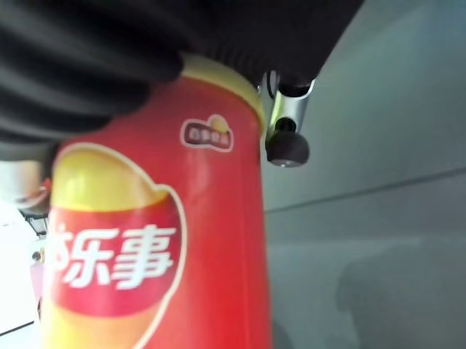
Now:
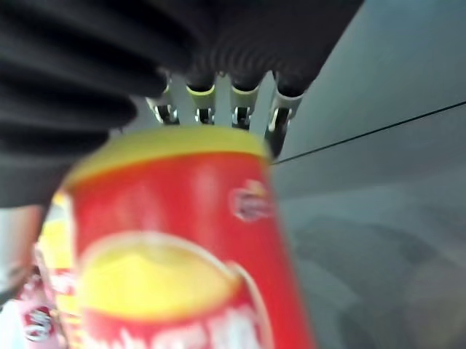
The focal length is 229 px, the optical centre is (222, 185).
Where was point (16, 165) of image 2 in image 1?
moved
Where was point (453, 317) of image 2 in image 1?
out of view
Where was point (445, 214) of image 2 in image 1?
out of view
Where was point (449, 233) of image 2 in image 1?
out of view
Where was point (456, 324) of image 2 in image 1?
out of view
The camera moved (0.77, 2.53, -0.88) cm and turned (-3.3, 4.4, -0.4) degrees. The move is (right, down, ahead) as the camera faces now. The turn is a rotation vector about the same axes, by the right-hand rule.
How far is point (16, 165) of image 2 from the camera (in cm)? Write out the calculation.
Same point in image 1: it moved, so can't triangulate
Estimated depth ≈ 6.2 cm
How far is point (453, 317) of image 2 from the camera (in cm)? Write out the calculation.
Same point in image 1: out of view, so can't triangulate
Estimated depth ≈ 13.9 cm
